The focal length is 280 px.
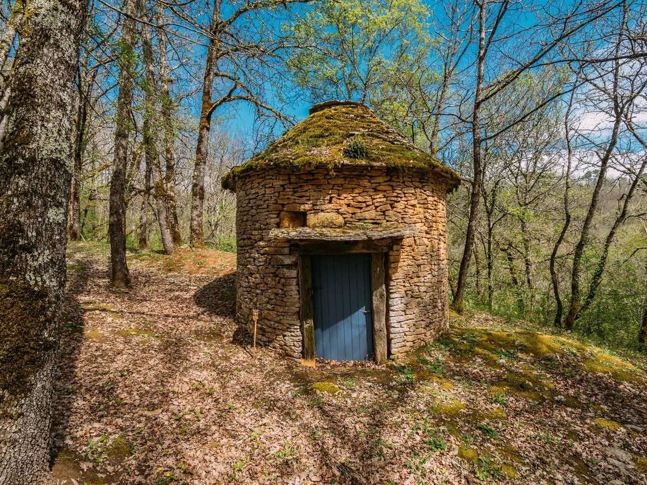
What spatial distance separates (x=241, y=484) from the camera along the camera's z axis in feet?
9.08

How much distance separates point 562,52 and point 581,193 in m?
8.46

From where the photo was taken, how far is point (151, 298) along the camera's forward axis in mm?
7401

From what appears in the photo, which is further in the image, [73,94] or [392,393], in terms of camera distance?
[392,393]

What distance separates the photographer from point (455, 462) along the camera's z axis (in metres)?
3.00

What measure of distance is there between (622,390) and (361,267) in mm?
4672

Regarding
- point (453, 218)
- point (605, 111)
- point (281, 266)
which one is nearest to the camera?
point (281, 266)

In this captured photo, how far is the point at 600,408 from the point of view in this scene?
382 centimetres

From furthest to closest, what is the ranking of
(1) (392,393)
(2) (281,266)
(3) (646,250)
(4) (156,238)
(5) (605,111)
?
(4) (156,238) → (3) (646,250) → (5) (605,111) → (2) (281,266) → (1) (392,393)

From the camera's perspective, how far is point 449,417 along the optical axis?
369cm

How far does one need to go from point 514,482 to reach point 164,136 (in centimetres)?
858

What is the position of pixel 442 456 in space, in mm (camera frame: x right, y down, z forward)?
(1370, 2439, 3070)

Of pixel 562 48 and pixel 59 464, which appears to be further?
pixel 562 48

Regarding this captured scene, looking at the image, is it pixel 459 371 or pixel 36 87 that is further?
pixel 459 371

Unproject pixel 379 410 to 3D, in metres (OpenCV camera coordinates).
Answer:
(0.79, 2.35, 3.82)

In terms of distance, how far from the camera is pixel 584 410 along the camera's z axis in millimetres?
3785

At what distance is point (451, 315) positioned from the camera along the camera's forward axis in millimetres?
7786

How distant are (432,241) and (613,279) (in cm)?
855

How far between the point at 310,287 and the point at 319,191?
1787mm

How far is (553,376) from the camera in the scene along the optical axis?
457 cm

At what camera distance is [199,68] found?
16.9ft

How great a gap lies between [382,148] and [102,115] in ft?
15.5

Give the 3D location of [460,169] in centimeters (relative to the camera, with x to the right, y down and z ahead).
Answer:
(646, -343, 1259)
